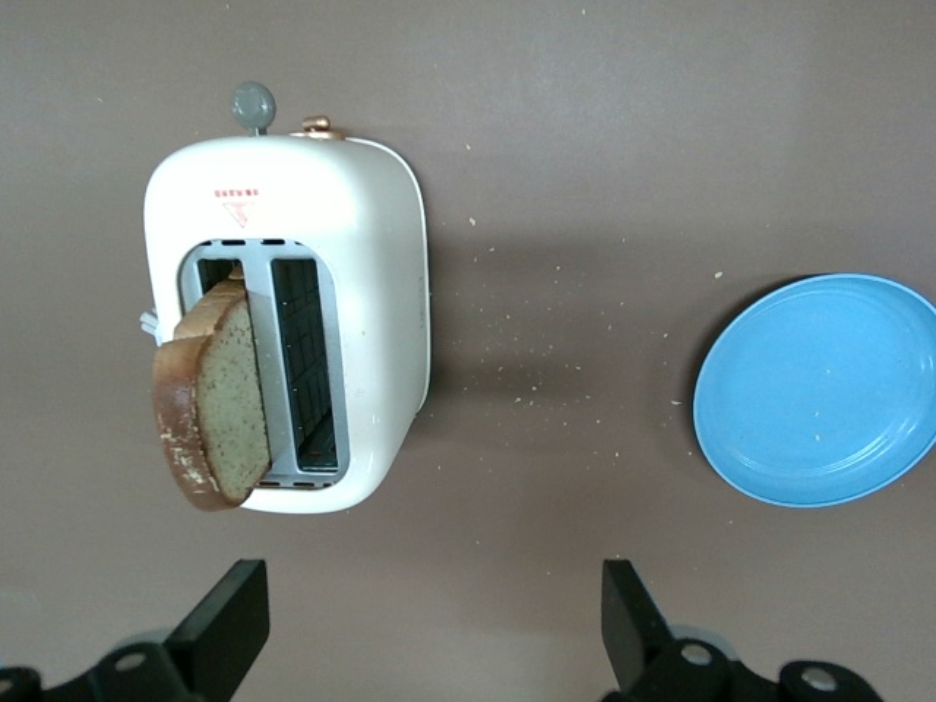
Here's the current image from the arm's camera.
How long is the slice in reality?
0.102 m.

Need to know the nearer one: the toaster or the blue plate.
The toaster.

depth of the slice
0.263 m.

